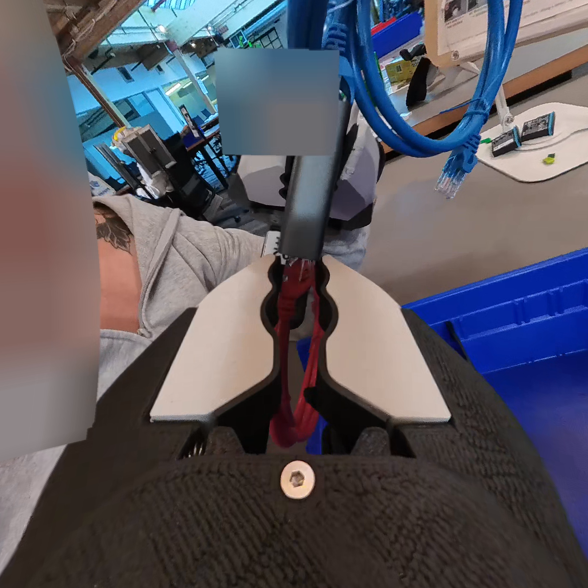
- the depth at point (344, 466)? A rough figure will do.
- ~5 centimetres.
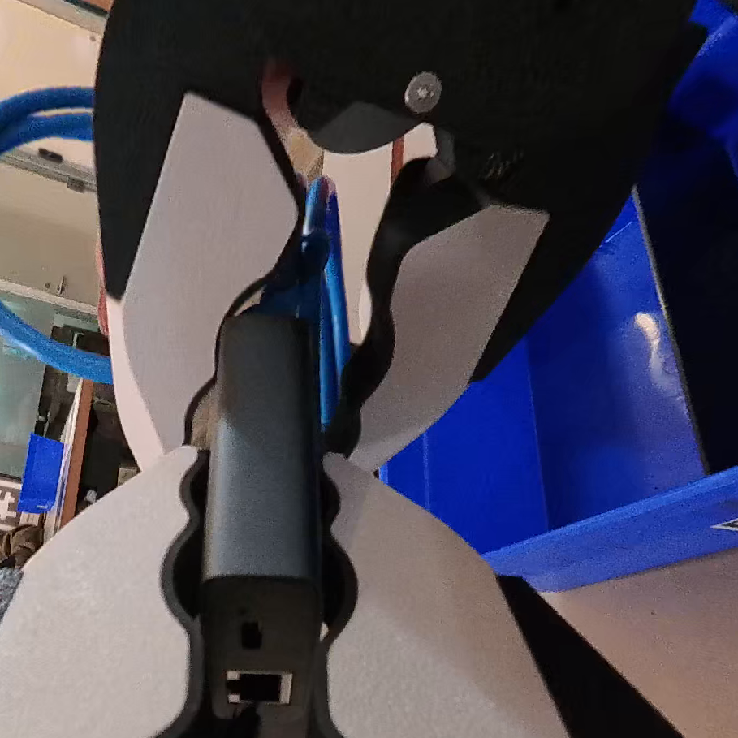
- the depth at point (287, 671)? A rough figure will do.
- ~9 centimetres.
